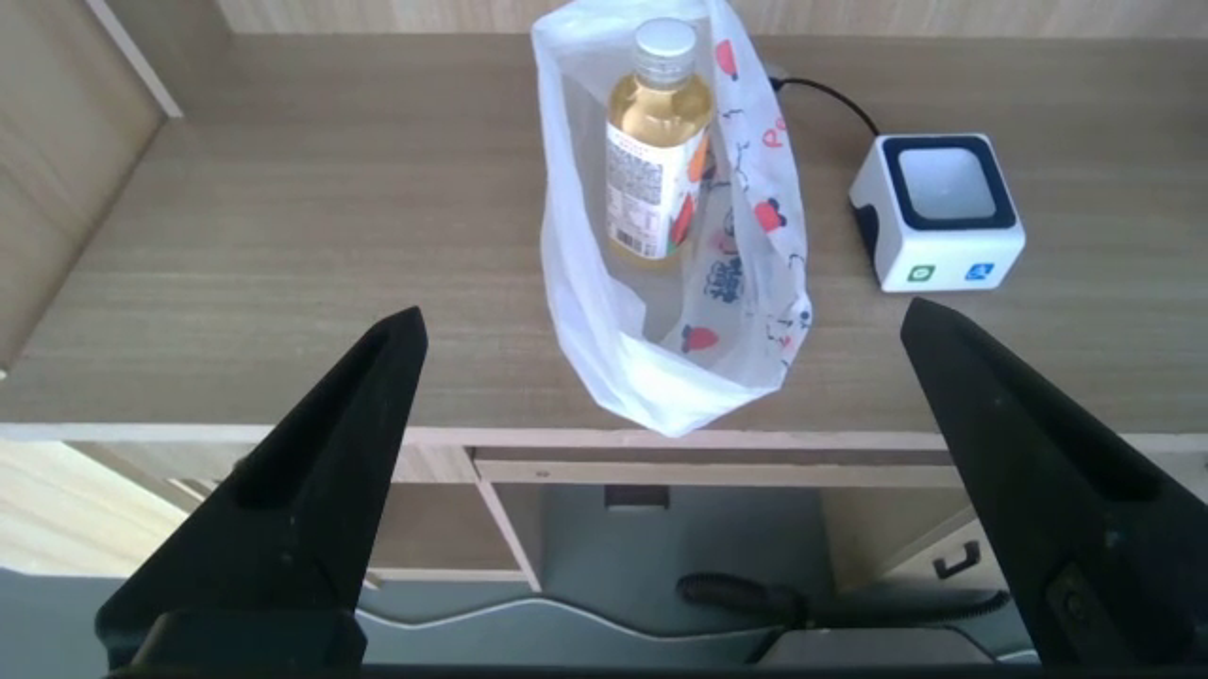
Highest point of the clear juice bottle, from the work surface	18 cm
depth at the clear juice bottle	39 cm
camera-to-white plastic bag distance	46 cm
